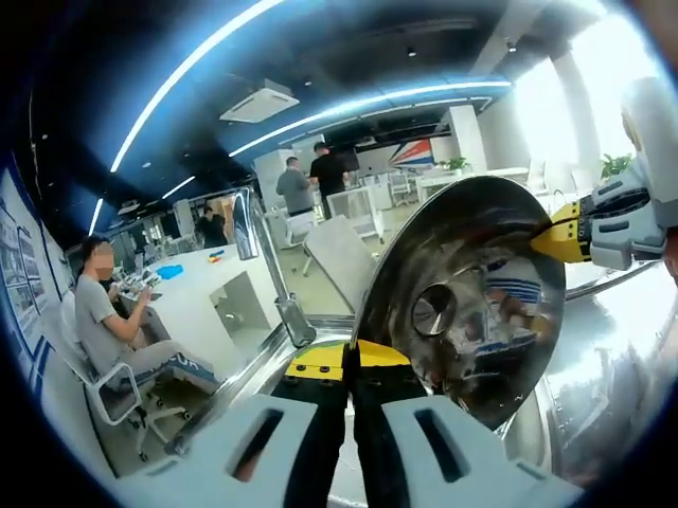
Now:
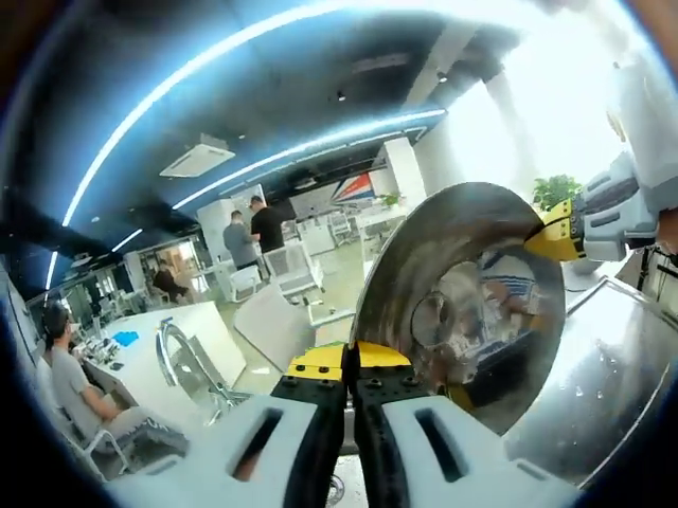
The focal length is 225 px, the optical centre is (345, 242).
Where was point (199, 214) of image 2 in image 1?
[256, 163]
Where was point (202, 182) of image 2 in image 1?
[263, 129]
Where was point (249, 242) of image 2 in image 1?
[305, 188]
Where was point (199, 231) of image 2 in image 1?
[255, 181]
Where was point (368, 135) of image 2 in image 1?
[434, 98]
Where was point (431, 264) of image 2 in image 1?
moved
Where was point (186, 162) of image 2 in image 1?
[249, 106]
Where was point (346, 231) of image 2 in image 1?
[405, 191]
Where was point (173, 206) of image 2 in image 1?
[230, 153]
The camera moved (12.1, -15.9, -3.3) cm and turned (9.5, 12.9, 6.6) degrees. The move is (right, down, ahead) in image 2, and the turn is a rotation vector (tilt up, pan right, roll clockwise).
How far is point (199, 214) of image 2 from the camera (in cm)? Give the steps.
Same point in image 1: (256, 163)
Lens distortion: too large to triangulate
Estimated depth: about 488.2 cm
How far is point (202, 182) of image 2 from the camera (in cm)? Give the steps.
Same point in image 1: (263, 129)
Lens distortion: too large to triangulate
Estimated depth: about 381.6 cm
